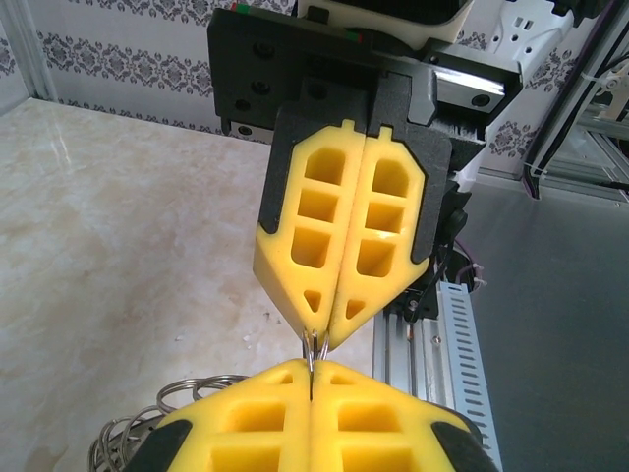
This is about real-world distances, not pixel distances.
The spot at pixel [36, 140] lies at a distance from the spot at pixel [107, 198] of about 8.6 inches.
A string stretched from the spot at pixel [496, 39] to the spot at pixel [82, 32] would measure 29.1 inches.
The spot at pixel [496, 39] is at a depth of 15.7 inches.
